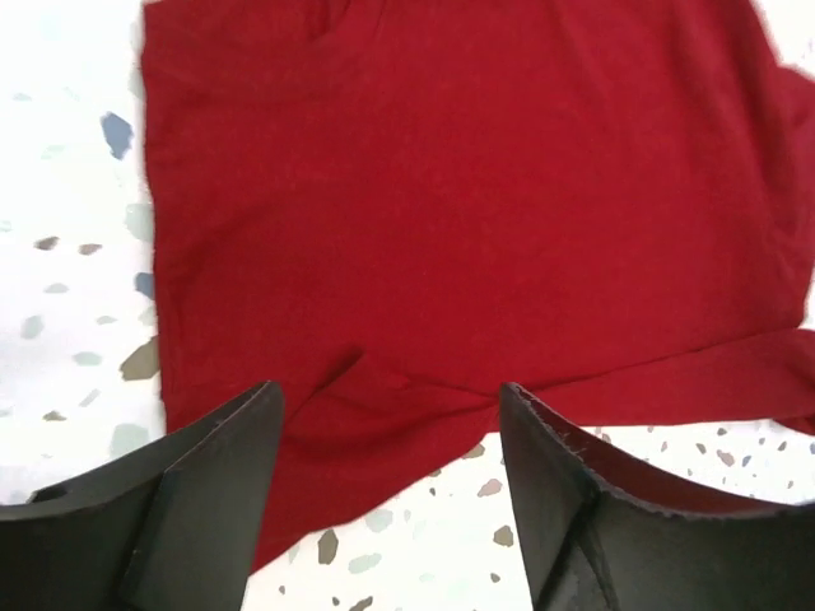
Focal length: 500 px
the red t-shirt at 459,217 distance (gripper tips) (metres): 0.193
